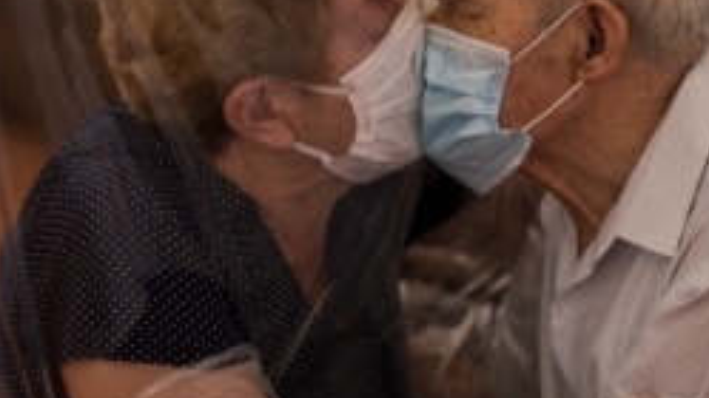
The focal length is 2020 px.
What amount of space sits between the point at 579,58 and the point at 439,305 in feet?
1.59

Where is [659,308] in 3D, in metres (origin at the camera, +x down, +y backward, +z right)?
(0.08, -1.54, 0.23)

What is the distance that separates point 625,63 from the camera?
163 centimetres

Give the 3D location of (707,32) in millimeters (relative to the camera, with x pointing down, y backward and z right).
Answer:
(-137, -1658, 291)

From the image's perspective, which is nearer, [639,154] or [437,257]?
[639,154]

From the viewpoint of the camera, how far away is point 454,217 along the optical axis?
6.66ft

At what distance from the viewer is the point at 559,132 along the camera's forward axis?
167 cm

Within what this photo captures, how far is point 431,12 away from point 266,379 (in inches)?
13.0

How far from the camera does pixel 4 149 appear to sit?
1.46 meters

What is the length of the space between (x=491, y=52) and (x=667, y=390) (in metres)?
0.31

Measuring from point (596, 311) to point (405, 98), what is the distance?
0.81 ft

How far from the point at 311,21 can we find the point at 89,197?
0.22 m

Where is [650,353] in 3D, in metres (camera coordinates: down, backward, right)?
(0.12, -1.53, 0.23)

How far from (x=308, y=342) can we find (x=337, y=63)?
0.78 feet

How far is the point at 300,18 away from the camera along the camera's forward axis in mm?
1543

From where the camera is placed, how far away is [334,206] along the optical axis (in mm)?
1704

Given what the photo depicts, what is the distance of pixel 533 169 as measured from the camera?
1.71m

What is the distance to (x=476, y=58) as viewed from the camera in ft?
5.31

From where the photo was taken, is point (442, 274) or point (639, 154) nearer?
point (639, 154)

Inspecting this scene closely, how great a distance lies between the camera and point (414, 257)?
6.77ft

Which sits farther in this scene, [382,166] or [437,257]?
[437,257]
